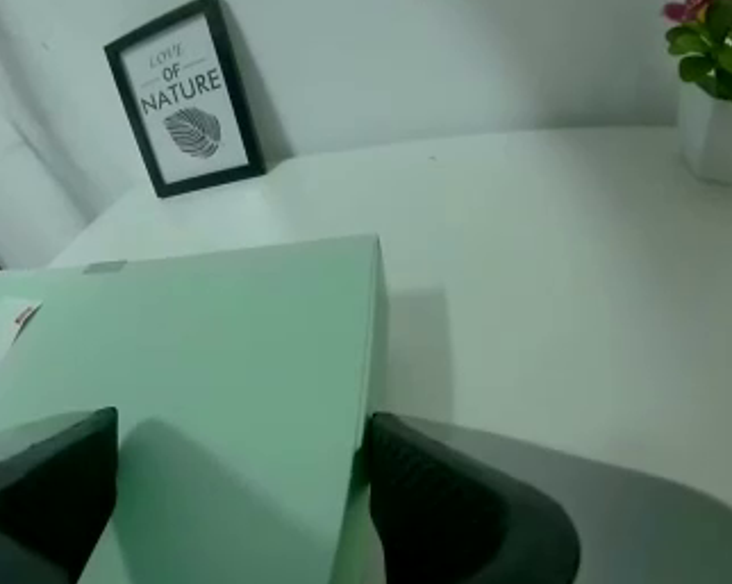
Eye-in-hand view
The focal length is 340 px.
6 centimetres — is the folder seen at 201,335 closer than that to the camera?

nope

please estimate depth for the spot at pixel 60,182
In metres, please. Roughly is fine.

0.43 metres

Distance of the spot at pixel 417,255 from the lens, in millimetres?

241 millimetres

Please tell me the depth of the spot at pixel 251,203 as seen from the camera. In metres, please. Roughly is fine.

0.32 metres

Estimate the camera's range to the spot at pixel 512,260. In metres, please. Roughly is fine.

0.23 metres

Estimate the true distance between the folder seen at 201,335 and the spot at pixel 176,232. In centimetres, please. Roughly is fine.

26 centimetres

